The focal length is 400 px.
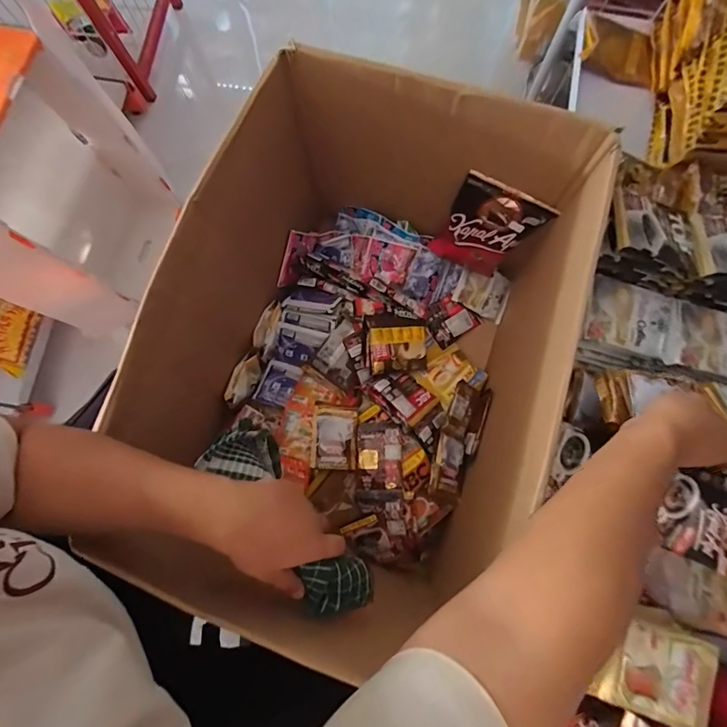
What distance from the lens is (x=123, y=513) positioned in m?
0.317

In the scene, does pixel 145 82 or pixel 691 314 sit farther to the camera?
pixel 145 82

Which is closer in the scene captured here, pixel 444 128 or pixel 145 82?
pixel 444 128

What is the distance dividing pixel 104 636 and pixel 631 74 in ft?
3.122

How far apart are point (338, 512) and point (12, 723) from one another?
1.415ft

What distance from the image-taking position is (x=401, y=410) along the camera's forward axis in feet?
2.118

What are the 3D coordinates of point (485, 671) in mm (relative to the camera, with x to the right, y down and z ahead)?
(67, 170, 223)

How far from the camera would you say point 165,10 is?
45.22 inches

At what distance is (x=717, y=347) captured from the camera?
46.1 centimetres

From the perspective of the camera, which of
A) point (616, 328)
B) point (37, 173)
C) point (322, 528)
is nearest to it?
point (322, 528)

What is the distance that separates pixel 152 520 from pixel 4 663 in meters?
0.108

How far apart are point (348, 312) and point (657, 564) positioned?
542 millimetres

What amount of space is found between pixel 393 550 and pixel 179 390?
1.255 ft

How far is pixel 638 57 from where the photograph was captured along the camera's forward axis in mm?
635

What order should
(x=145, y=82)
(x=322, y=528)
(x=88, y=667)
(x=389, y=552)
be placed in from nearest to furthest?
(x=88, y=667) < (x=322, y=528) < (x=389, y=552) < (x=145, y=82)

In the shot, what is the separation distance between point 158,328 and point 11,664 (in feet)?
1.009

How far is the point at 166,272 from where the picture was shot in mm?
427

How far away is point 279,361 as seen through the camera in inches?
28.66

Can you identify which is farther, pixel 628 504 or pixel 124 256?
pixel 124 256

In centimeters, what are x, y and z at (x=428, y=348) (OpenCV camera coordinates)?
(11.6, -2.7, 72.4)

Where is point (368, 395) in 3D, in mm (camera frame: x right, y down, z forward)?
(8, 54, 685)

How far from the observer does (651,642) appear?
400 millimetres

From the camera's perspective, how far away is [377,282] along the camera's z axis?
689 mm
